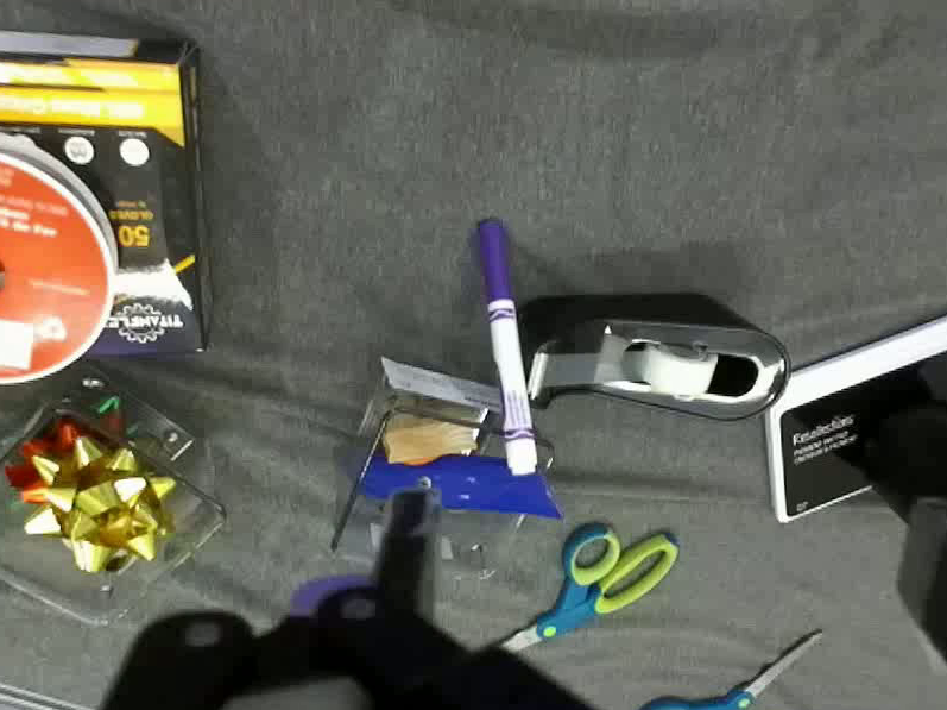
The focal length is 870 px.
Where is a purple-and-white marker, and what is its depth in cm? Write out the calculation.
Pixel: (488, 230)
Opposite edges: (488, 219), (524, 473)
Apparent span = √((524 - 488)² + (473 - 219)²) = 257 px
True span ≈ 14.4 cm
Depth = focal length × true span / apparent span = 870 × 14.4 / 257 = 48.7 cm
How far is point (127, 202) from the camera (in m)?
0.383
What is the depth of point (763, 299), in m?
0.554
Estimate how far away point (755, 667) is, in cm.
76.4
